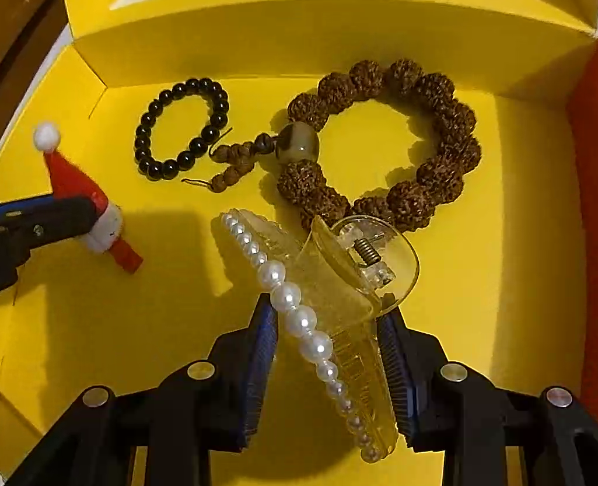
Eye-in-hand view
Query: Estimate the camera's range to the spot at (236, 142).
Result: Roughly 0.184 m.
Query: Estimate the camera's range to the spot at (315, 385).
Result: Roughly 0.133 m.
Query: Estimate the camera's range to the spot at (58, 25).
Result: Roughly 0.725 m.
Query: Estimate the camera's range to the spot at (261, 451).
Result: Roughly 0.129 m.
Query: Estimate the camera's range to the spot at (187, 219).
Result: Roughly 0.174 m.
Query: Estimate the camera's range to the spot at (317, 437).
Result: Roughly 0.126 m.
